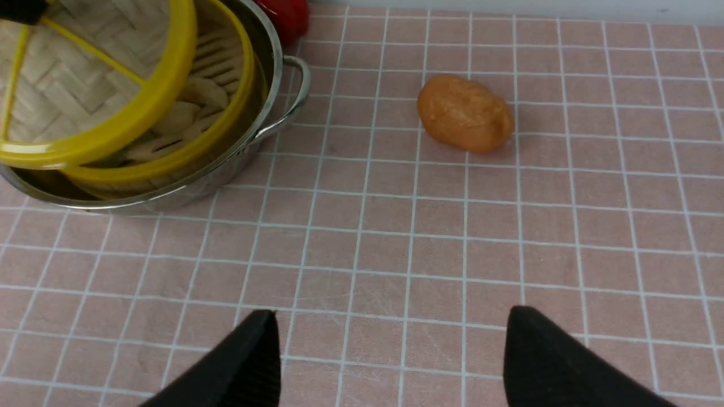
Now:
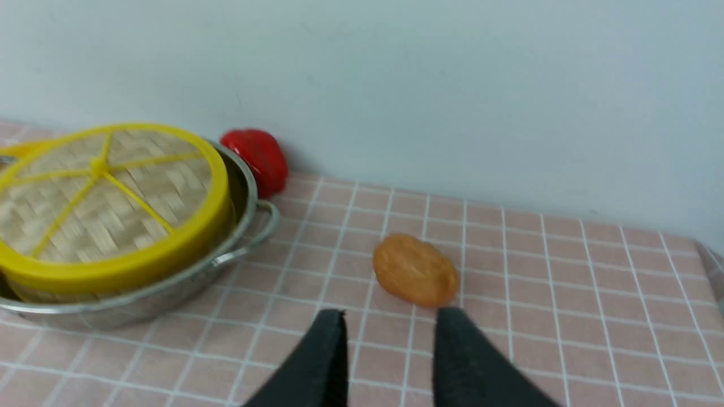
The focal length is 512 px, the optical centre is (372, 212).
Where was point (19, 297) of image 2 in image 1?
[82, 190]
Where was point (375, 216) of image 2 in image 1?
[413, 51]
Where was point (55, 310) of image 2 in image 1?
[118, 204]
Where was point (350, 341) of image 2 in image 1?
[405, 197]
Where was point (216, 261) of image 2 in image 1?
[257, 134]
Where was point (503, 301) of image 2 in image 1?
[562, 134]
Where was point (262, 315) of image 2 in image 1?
[314, 179]
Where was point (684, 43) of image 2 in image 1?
out of view
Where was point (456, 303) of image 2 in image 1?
[511, 143]
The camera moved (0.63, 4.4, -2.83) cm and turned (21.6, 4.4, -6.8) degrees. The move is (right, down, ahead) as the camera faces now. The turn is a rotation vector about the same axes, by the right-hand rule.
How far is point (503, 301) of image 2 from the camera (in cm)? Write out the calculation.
In image 1: (562, 134)
Lens distortion: small
Without the rotation = (562, 134) rotated by (-21.6, -4.4, 6.8) degrees = (518, 350)
Shift in y = 350 − 301 = 49 px
Pixels from centre = 350 − 212 = 138 px
Depth = (focal length × move down − pixels from centre × move ahead) ÷ shift = (512 × 4.4 − 138 × (-2.83)) ÷ 49 = (2252.8 − (-390.54)) ÷ 49 = 2643.34 ÷ 49 = 53.9 cm
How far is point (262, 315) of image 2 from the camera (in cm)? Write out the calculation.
In image 1: (314, 179)
Lens distortion: small
Without the rotation = (314, 179) rotated by (-21.6, -4.4, 6.8) degrees = (262, 368)
Shift in y = 368 − 315 = 53 px
Pixels from centre = 368 − 212 = 156 px
Depth = (focal length × move down − pixels from centre × move ahead) ÷ shift = (512 × 4.4 − 156 × (-2.83)) ÷ 53 = (2252.8 − (-441.48)) ÷ 53 = 2694.28 ÷ 53 = 50.8 cm
